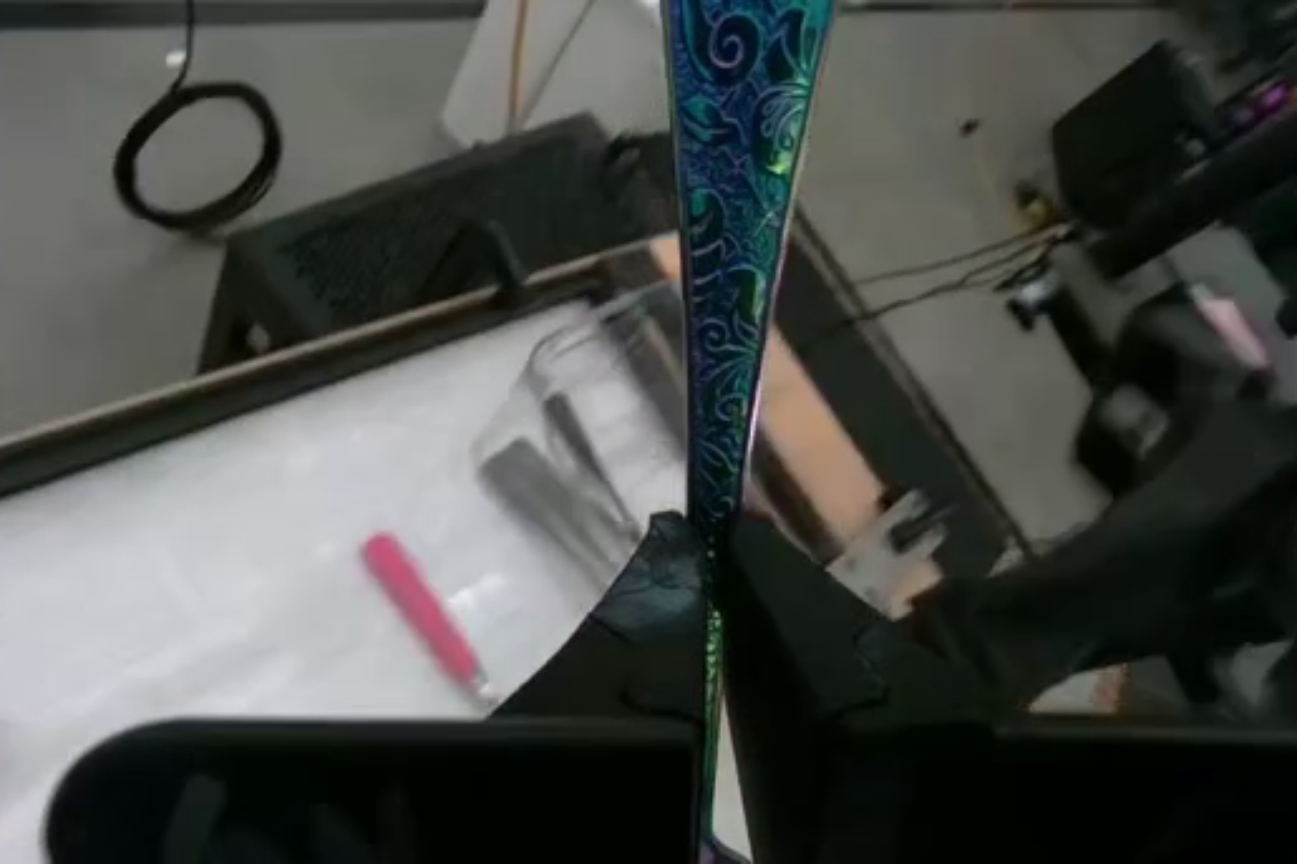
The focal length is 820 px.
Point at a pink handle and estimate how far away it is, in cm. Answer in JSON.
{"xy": [389, 560], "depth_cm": 46.6}
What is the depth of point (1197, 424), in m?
0.199
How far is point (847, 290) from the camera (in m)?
2.442
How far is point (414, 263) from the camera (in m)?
0.927
